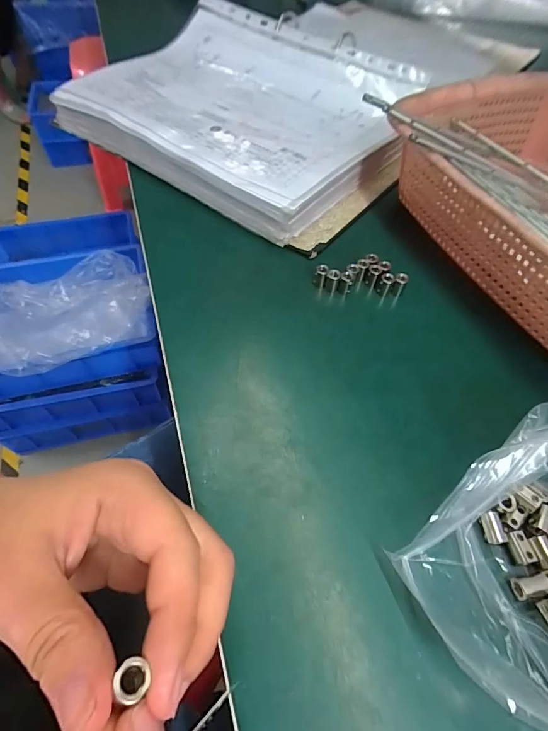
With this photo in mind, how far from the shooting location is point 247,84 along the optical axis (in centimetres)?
41.2

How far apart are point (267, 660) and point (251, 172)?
333mm

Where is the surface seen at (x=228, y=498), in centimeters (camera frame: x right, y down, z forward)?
(-2.4, 7.2, 20.9)

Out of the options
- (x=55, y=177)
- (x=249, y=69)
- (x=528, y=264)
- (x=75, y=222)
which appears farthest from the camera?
(x=55, y=177)

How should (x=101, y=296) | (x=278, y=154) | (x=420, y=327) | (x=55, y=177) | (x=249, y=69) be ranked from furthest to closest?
1. (x=55, y=177)
2. (x=101, y=296)
3. (x=249, y=69)
4. (x=278, y=154)
5. (x=420, y=327)

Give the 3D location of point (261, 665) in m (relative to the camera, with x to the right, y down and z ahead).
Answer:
(-0.005, 0.131, 0.168)

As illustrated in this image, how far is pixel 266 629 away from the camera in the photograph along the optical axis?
17.5cm

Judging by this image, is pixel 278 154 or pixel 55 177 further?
pixel 55 177

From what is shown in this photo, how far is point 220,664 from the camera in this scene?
0.550ft

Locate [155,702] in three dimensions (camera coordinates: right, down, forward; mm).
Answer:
(-32, 90, 103)

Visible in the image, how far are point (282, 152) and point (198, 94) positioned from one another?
12.8 centimetres

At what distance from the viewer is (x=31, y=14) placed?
48.70 inches

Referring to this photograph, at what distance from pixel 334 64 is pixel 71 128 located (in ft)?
0.934

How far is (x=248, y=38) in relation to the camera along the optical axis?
42.9cm

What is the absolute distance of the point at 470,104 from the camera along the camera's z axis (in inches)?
13.36

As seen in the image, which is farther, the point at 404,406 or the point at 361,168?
the point at 361,168

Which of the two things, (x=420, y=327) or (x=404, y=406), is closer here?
(x=404, y=406)

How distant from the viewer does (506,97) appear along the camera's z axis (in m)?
0.341

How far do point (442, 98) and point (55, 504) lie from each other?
400 millimetres

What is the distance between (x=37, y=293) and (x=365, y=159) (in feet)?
2.410

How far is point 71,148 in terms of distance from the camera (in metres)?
1.414

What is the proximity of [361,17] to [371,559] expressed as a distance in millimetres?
754

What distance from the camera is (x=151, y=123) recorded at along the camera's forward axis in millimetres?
350
